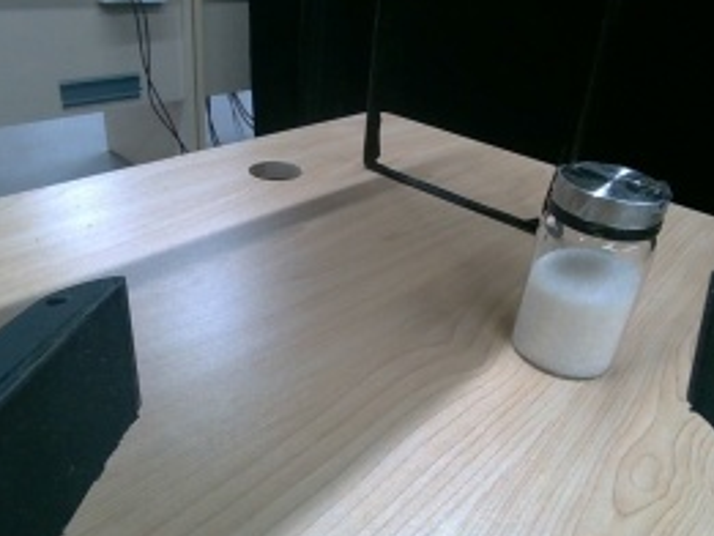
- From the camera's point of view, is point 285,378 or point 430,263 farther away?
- Point 430,263
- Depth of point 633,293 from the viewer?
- 32.4 cm
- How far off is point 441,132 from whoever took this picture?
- 74.7 cm
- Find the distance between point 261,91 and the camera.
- 178.7 cm
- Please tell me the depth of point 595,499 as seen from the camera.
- 27.0 cm
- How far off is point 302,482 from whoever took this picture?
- 26.9 cm
